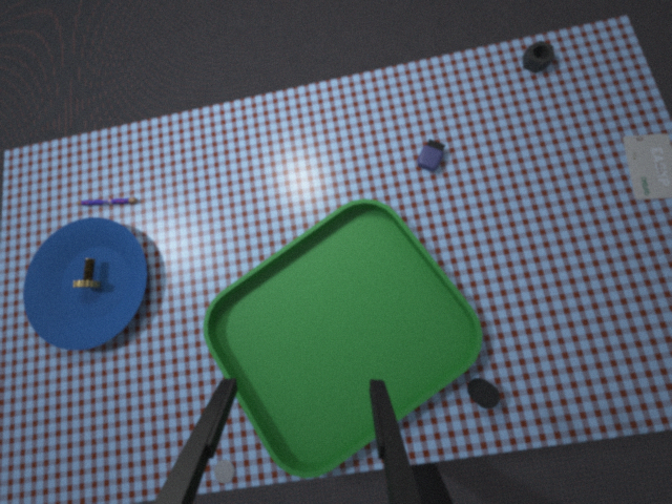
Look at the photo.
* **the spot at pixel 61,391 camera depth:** 403 millimetres.
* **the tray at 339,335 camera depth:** 379 millimetres.
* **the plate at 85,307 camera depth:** 416 millimetres.
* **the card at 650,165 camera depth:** 382 millimetres.
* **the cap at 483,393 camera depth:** 335 millimetres.
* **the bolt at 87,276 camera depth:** 404 millimetres.
